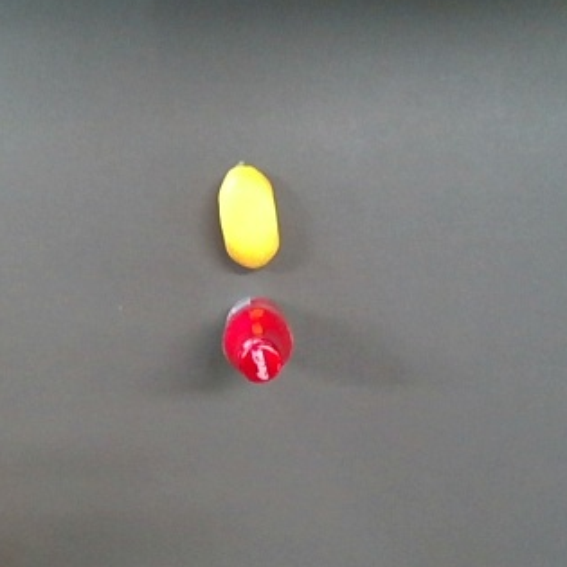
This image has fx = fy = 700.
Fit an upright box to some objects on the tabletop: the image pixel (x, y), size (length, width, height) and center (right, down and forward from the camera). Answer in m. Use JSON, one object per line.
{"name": "red bottle", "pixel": [258, 339], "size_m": [0.053, 0.053, 0.113], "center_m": [-0.022, 0.042, 0.565]}

